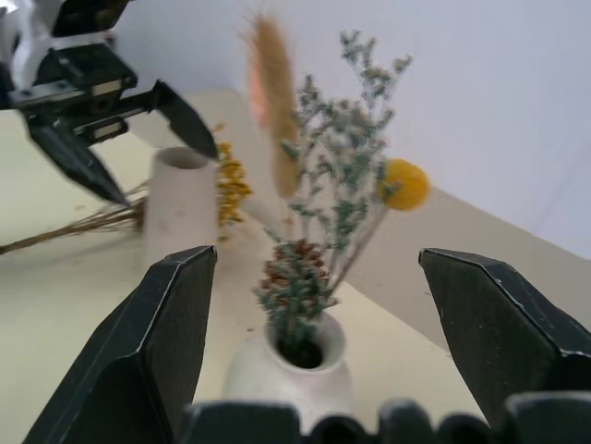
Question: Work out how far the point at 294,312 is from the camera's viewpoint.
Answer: 21 cm

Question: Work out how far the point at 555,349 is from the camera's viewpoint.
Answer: 6 cm

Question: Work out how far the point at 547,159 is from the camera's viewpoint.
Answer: 58 cm

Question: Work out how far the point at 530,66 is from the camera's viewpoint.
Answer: 55 cm

